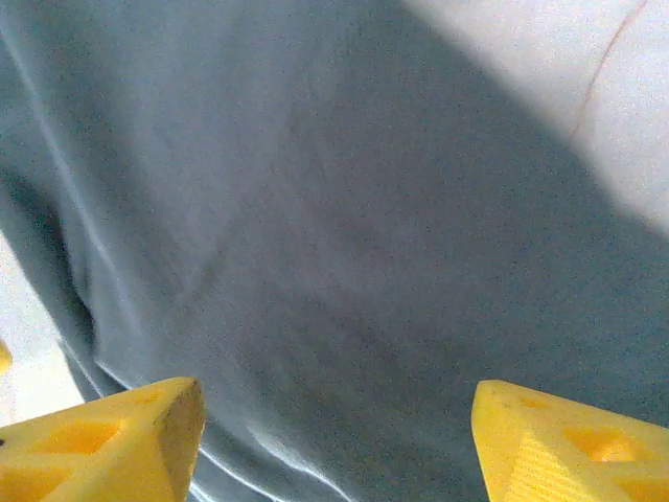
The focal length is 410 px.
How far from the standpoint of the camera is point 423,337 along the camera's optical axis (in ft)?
0.568

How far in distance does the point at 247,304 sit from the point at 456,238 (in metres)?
0.103

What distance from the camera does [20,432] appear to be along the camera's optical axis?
6.7 cm

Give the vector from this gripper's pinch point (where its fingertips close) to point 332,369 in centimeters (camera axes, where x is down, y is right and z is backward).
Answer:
(2.2, -0.1, -9.8)

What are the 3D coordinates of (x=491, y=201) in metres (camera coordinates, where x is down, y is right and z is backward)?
(-0.018, 0.057, -0.146)

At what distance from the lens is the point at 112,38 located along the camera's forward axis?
19.7 cm

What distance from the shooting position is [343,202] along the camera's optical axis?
17.1cm

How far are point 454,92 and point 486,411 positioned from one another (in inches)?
4.08

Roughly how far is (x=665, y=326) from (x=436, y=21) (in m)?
0.126

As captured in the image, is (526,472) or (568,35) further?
(568,35)

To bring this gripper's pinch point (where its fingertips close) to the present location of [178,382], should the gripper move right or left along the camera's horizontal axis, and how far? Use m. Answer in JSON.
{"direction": "left", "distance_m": 0.034}

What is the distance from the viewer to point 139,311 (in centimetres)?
22.4

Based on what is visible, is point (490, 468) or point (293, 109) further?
point (293, 109)

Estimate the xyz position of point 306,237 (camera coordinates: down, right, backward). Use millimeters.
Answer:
(-6, -11, -183)

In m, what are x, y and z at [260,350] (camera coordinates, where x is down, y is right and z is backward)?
(0.049, -0.035, -0.200)

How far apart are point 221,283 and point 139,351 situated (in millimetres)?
74

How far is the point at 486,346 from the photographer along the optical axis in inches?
6.39

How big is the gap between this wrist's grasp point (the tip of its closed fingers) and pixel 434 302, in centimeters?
8.4

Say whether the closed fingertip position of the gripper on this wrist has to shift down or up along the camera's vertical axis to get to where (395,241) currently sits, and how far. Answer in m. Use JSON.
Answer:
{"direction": "up", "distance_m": 0.038}

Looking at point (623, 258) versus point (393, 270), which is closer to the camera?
point (623, 258)

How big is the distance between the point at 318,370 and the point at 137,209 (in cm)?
12.6

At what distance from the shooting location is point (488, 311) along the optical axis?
15.8 centimetres

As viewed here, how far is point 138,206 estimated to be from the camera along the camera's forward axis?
21.6cm

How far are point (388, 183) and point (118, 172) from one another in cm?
14.6

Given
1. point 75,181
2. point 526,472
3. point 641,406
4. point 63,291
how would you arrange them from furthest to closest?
point 63,291
point 75,181
point 641,406
point 526,472

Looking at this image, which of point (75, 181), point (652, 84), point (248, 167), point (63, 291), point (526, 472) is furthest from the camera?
point (63, 291)

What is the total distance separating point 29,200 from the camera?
0.245 m
